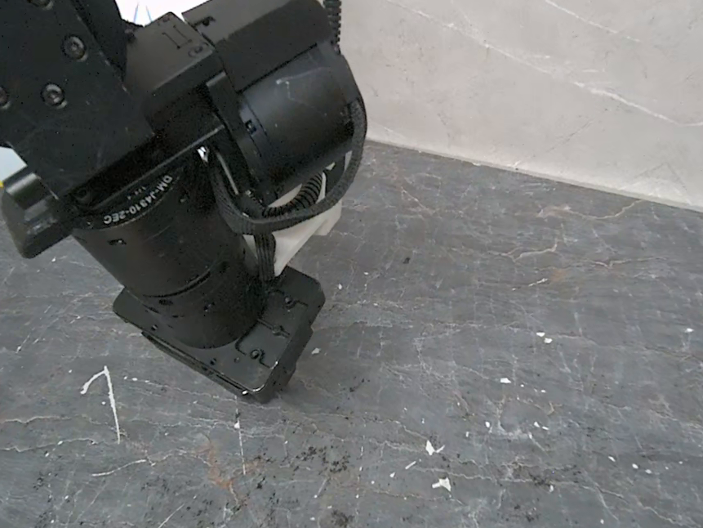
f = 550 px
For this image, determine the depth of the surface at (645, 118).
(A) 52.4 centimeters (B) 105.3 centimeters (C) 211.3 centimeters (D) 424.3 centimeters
A
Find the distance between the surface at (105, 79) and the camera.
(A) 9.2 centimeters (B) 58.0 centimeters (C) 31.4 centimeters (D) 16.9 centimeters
D
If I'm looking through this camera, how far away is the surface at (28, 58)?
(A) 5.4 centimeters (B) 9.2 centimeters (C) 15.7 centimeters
C
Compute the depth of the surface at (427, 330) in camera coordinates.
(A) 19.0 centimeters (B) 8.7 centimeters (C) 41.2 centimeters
C
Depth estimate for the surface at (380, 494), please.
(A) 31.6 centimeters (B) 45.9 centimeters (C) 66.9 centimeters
A
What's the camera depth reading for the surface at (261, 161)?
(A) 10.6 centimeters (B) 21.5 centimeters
B
